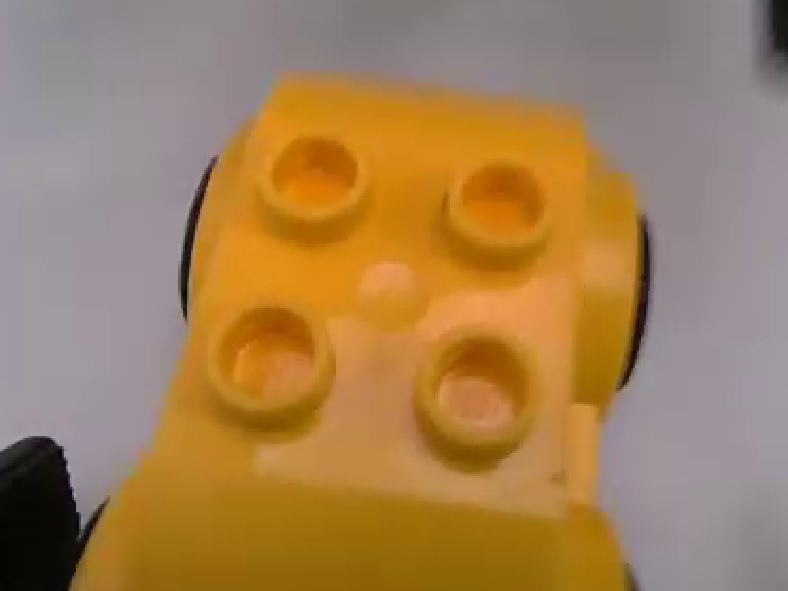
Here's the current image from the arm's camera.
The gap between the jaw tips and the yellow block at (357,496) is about 3.3 cm.
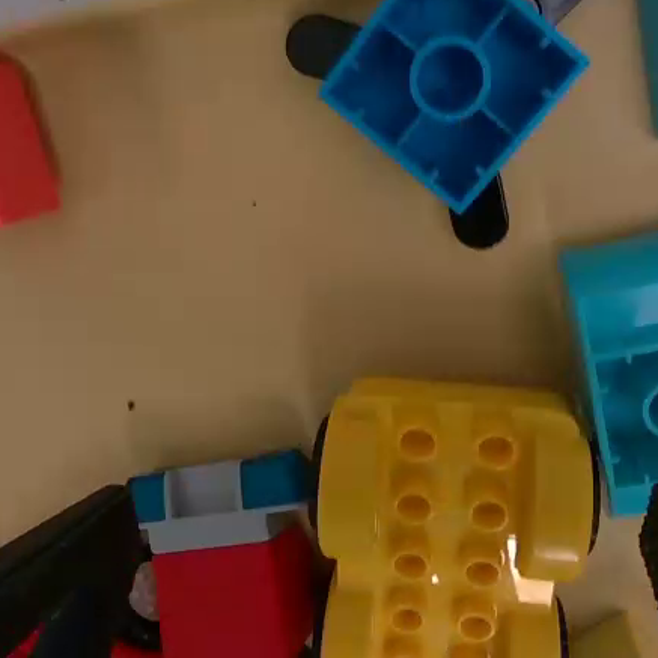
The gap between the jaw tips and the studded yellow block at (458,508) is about 3.1 cm.
